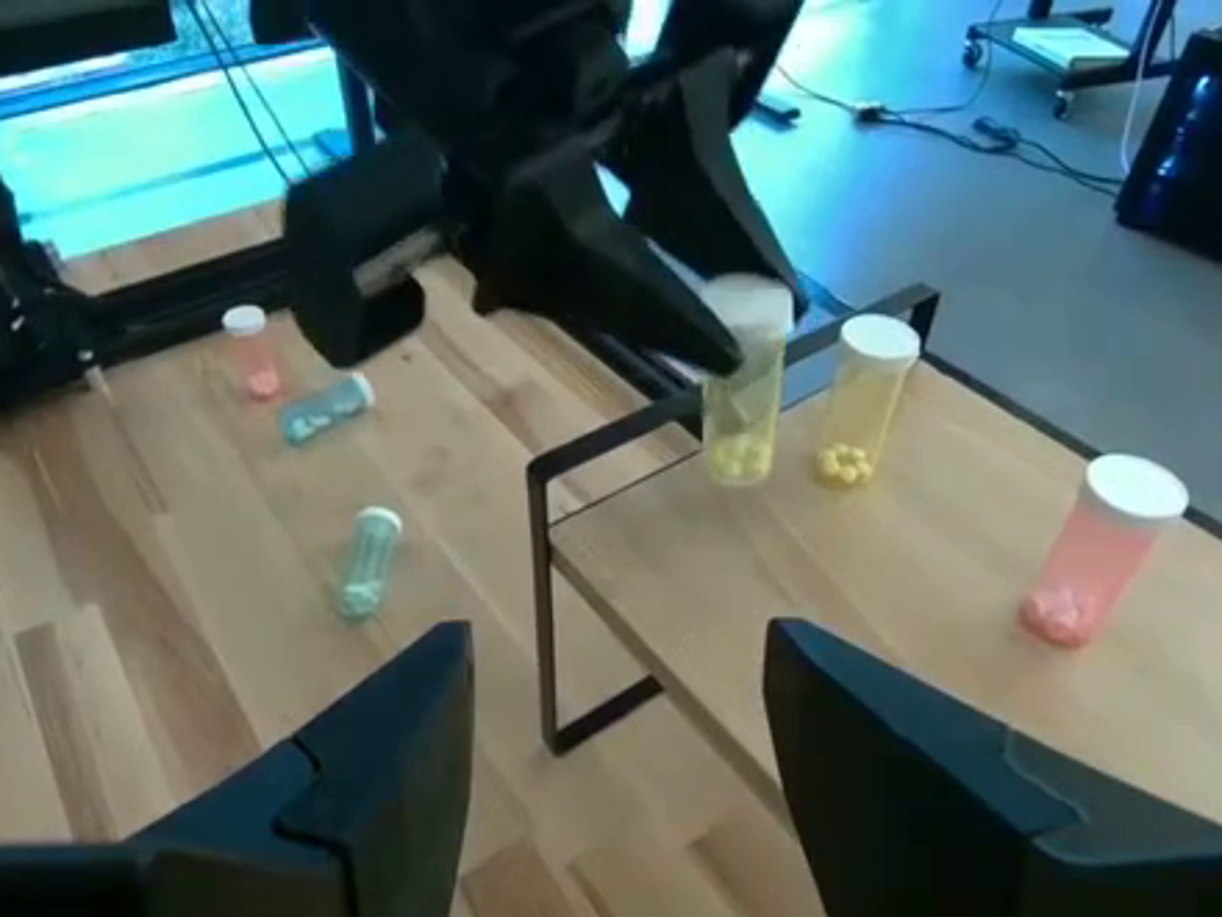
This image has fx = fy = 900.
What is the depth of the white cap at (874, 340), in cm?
29.6
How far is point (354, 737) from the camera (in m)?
0.07
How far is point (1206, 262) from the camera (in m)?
2.35
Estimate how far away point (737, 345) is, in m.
0.26
